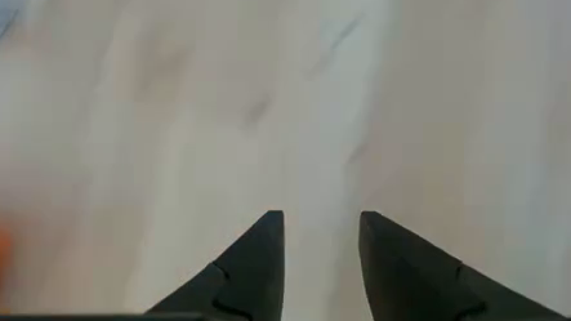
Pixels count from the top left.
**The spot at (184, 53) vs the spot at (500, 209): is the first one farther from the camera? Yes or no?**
yes

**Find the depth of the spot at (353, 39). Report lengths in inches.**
7.8 inches

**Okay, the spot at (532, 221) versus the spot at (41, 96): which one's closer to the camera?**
the spot at (532, 221)

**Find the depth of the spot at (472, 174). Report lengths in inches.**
7.2 inches

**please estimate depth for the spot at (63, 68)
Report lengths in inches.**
8.7 inches

